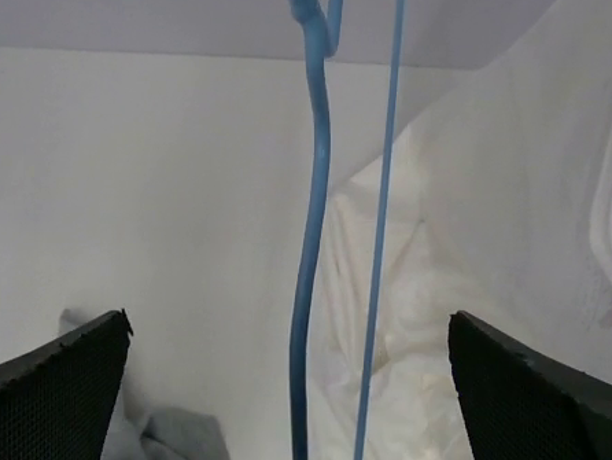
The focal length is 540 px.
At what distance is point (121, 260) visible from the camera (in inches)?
21.51

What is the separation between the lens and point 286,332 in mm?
514

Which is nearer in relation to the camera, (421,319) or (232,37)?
(421,319)

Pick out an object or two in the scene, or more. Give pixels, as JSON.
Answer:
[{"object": "thin light-blue wire hanger", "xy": [305, 258]}]

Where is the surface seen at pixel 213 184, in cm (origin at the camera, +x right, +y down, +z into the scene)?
(-9.8, -4.8, 57.1)

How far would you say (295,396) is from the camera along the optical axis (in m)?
0.493

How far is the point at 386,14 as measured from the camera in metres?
0.539

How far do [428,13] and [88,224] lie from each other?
1.333 ft

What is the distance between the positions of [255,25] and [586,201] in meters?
0.400

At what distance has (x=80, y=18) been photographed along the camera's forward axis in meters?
0.584

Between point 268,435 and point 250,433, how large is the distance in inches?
0.65

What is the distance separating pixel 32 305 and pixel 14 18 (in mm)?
320

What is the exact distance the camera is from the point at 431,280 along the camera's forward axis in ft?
1.549

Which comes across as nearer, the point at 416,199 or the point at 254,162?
the point at 416,199

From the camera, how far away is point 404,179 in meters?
0.537

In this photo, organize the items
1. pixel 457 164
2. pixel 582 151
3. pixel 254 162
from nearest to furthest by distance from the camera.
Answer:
pixel 582 151 < pixel 457 164 < pixel 254 162

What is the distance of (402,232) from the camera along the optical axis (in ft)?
1.676

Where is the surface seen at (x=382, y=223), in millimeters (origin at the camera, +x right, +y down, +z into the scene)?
(72, -6, 514)
